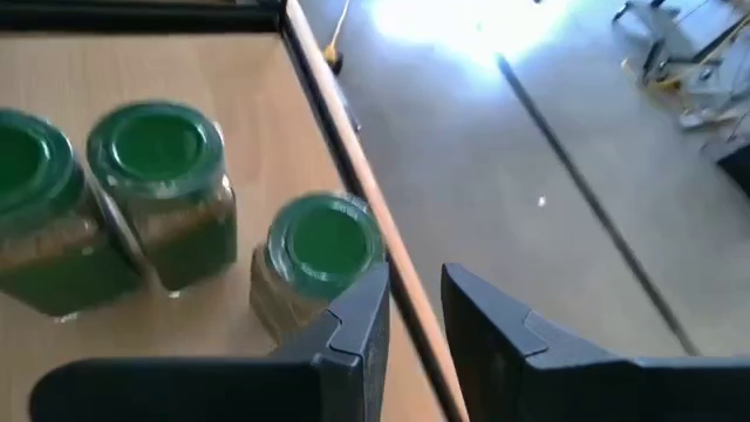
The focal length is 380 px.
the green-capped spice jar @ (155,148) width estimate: 42 mm
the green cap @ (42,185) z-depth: 119 mm
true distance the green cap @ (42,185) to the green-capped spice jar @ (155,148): 34 mm
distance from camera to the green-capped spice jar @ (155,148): 136 mm
